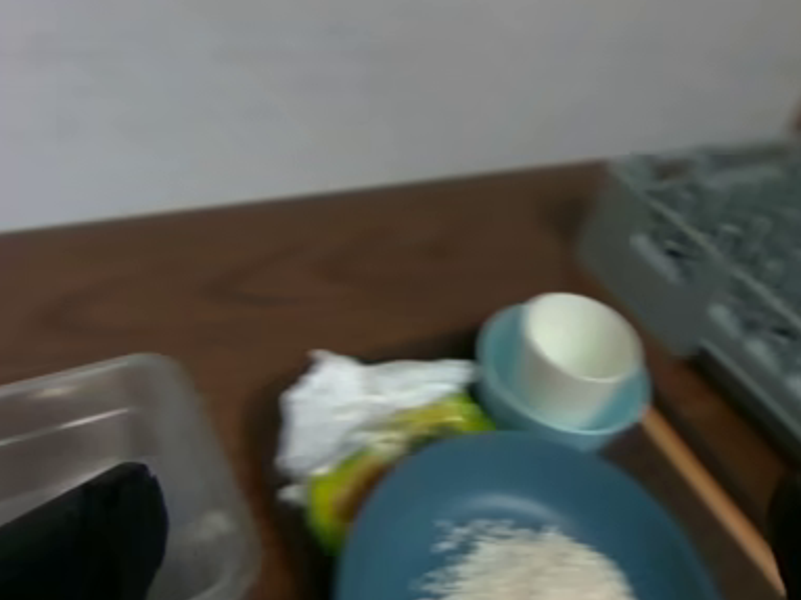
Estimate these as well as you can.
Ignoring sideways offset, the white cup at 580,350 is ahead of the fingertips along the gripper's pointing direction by 12 in.
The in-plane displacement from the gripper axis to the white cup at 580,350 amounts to 3 in to the right and 7 in down.
